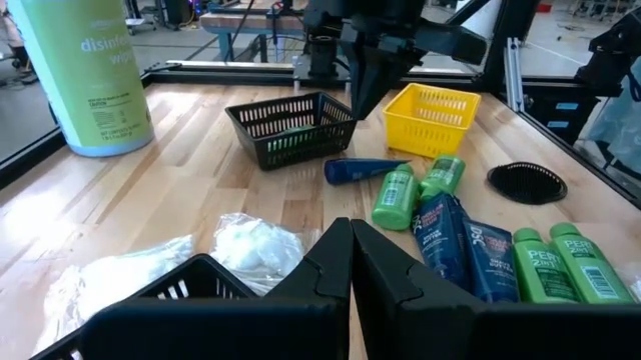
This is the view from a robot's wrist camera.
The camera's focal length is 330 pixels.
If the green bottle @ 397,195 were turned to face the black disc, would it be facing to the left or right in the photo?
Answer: right
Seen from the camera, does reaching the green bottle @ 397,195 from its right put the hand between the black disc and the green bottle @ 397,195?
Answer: yes
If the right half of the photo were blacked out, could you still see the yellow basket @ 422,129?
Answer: no
